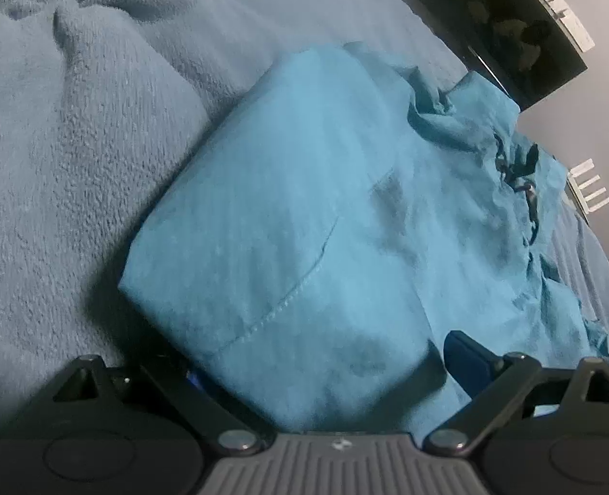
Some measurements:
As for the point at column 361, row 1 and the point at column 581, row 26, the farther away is the point at column 581, row 26.
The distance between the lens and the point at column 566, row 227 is 79 cm.
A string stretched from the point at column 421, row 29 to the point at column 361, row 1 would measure 30 cm.
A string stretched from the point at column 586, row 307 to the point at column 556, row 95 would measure 153 cm.
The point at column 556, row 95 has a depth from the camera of 149 cm.
